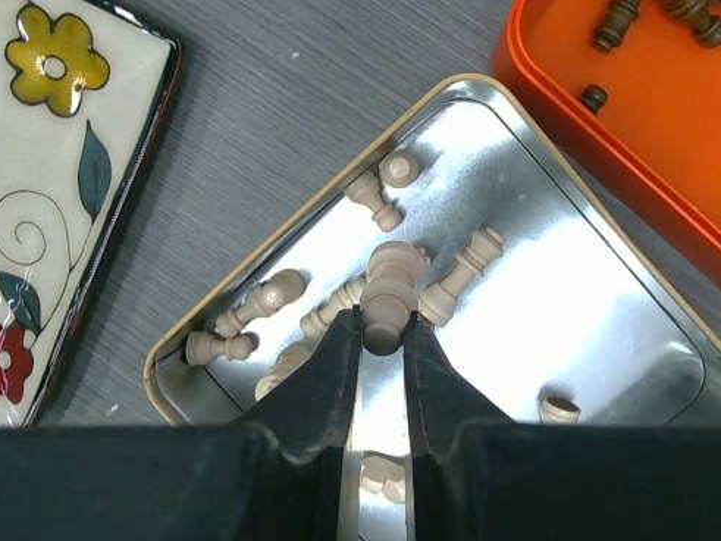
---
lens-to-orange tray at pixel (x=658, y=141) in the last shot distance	25 cm
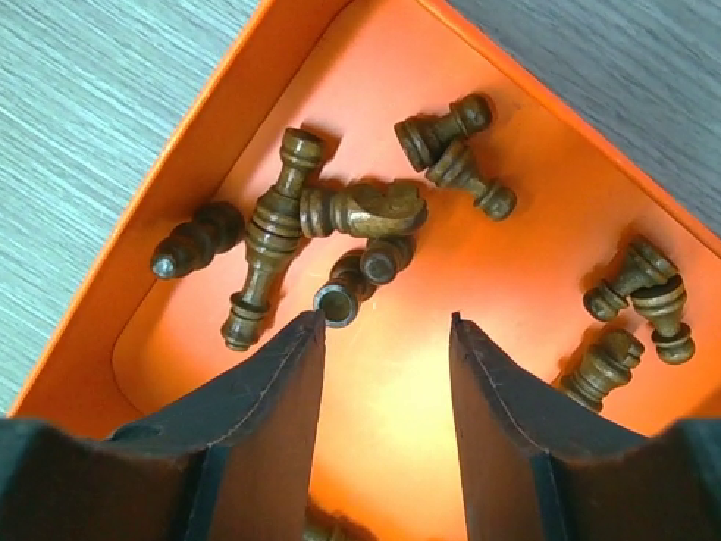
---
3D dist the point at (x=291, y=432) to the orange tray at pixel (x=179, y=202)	9 cm
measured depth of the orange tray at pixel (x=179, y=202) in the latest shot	17 cm
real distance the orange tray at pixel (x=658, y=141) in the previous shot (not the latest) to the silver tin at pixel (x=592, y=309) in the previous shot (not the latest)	8 cm
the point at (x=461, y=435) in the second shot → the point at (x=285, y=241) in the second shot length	9 cm
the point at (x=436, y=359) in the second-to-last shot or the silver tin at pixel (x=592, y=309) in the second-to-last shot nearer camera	the point at (x=436, y=359) in the second-to-last shot
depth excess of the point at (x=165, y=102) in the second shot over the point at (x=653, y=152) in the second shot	3 cm
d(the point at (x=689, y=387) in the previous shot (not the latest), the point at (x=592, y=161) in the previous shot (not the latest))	12 cm
